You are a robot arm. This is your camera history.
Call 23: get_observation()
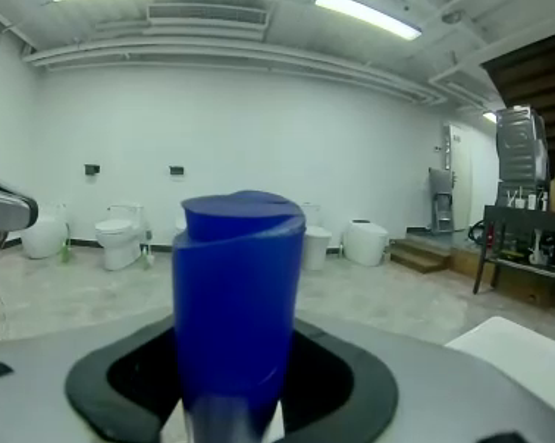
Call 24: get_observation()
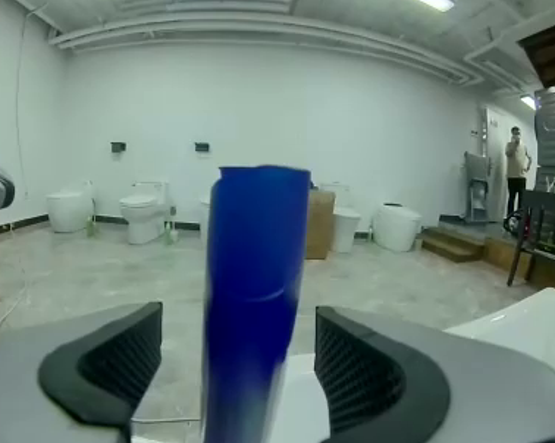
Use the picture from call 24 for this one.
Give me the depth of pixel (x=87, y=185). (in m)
2.11 metres
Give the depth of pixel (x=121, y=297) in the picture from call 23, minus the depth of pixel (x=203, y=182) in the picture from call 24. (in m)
-1.15 metres
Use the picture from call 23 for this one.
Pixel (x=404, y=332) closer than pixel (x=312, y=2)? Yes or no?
yes
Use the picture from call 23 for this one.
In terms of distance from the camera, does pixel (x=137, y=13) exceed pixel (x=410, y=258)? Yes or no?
no
